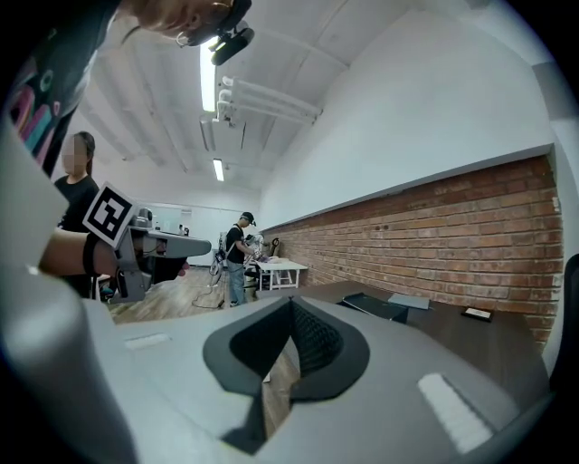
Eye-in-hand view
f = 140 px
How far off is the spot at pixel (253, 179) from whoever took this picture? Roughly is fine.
Approximately 421 cm.
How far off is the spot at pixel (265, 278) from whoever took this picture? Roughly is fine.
Approximately 227 cm.
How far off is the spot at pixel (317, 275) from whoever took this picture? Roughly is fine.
Approximately 152 cm.
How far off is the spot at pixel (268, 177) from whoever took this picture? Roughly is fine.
Approximately 398 cm.
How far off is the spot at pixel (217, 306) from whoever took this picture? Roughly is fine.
Approximately 176 cm.
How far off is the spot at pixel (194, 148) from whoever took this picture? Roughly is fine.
Approximately 273 cm.
